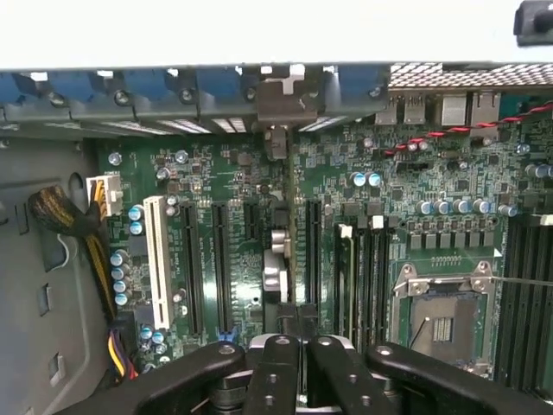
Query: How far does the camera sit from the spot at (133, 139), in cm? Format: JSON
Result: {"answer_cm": 21.3}
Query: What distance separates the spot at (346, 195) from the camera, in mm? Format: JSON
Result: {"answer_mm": 227}
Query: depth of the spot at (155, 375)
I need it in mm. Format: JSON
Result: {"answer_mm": 87}
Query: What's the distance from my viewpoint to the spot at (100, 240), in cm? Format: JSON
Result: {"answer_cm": 20.9}
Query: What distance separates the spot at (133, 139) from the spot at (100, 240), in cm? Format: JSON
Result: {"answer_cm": 6.6}
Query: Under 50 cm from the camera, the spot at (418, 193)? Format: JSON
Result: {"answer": true}
